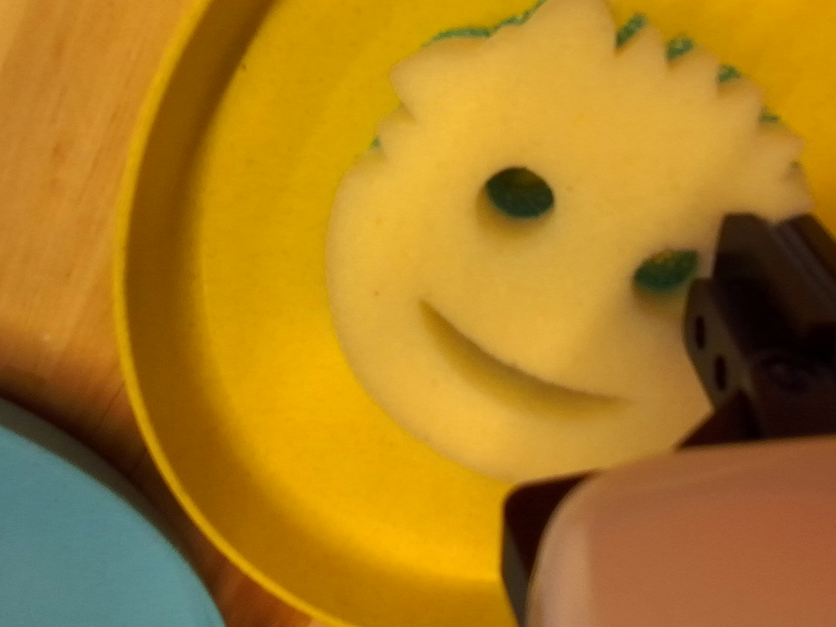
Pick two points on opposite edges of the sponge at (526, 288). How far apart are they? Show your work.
True size ≈ 9.6 cm
Edge pixels: (444, 456), (655, 29)
Size in the image = √((655 - 444)² + (456 - 29)²) = 476 px
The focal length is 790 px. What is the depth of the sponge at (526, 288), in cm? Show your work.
Depth = focal length · true size / size in the image = 790 · 9.6 / 476 = 15.9 cm
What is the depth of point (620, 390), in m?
0.167
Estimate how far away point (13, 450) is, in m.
0.206
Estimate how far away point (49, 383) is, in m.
0.204
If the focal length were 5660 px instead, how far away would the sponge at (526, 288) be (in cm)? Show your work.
Depth = focal length · true size / size in the image = 5660 · 9.6 / 476 = 114.2 cm
